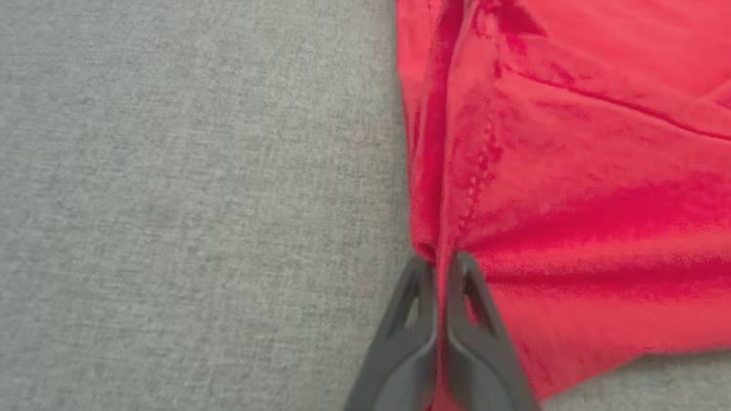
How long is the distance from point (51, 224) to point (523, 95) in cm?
13.4

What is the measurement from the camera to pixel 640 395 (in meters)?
0.102

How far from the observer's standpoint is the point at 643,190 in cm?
12.8

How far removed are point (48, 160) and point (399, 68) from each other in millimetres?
106

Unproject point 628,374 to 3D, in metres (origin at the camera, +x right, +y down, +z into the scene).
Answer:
(0.064, 0.041, 0.106)

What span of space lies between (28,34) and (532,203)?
7.06 inches

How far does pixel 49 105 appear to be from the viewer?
0.501 feet

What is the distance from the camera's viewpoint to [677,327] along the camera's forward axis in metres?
0.111

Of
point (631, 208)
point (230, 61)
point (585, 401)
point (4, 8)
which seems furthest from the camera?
point (4, 8)

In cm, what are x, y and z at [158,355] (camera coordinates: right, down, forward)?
(-4.6, 3.4, 10.8)

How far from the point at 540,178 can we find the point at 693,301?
0.175ft

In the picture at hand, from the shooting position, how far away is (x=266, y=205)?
131 mm

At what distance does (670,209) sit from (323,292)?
0.335ft

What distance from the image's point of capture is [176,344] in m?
0.109

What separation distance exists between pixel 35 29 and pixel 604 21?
219mm

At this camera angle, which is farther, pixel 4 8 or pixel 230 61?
pixel 4 8

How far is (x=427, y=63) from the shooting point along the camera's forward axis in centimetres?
16.2

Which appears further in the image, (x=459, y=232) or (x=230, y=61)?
(x=230, y=61)

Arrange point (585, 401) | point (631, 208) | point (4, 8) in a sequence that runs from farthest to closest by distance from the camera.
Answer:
point (4, 8) > point (631, 208) > point (585, 401)

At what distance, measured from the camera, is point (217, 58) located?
0.551ft

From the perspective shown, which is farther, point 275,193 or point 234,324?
point 275,193

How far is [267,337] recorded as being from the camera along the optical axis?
0.110 m

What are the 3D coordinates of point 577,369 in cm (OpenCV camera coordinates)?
(5.1, 4.0, 10.6)
